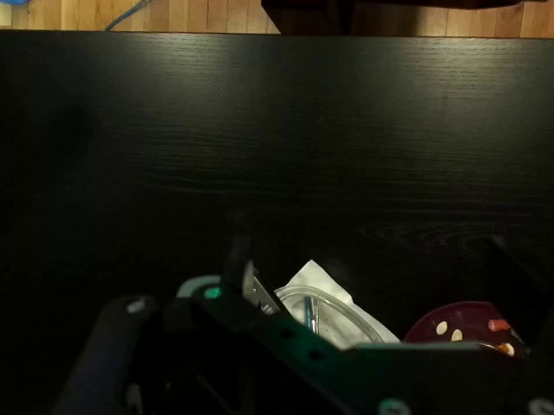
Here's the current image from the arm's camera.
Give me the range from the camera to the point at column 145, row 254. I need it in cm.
60.5 cm.
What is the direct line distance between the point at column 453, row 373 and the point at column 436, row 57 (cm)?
48.1 cm.
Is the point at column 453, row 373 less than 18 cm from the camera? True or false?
True.
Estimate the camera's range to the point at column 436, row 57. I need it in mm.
493 mm.
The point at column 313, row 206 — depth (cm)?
54.4 cm.
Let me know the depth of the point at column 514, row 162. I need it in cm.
48.8 cm.
